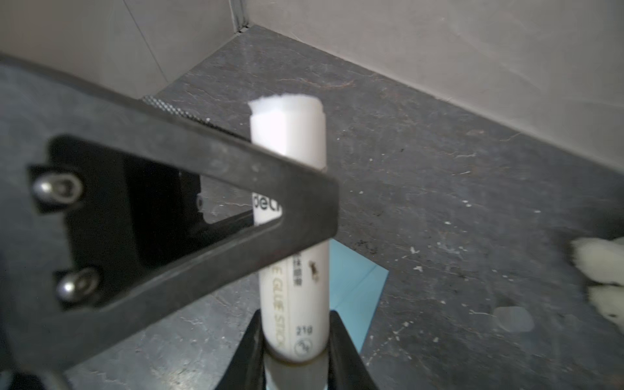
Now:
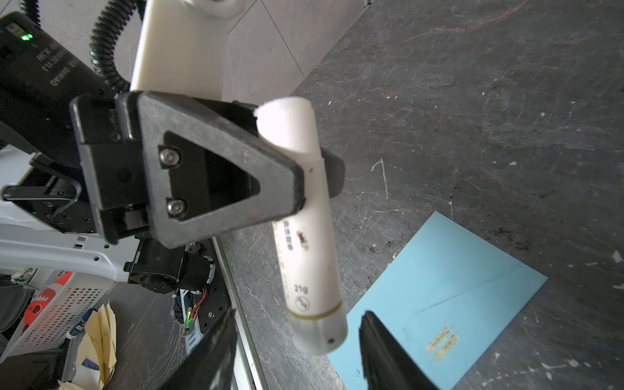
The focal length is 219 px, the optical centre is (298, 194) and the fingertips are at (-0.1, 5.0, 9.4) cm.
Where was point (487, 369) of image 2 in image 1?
[368, 351]
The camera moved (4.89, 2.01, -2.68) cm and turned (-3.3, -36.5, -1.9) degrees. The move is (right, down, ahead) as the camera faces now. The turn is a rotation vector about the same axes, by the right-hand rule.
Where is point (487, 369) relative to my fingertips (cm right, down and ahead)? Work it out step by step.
In image 1: (368, 351)
Lens distortion: small
With the camera's turn undone = (368, 351) rotated by (3.3, 36.5, 1.9) degrees = (578, 423)
Shift in x = 578 - 487 = 91 px
Pixels from centre = 578 - 298 = 280 px
Depth = (focal length × move right - pixels from centre × move ahead) / shift = (219 × 4.89 - 280 × (-2.68)) / 91 = (1070.91 - (-750.4)) / 91 = 1821.31 / 91 = 20.0 cm
Right of the camera ≈ 17.4 cm
Down from the camera ≈ 14.9 cm
From the fingertips = (right, down, depth) - fingertips = (17.4, 14.9, 20.0) - (-0.1, 5.0, 9.4) = (17.5, 9.9, 10.6) cm
Between the fingers? no
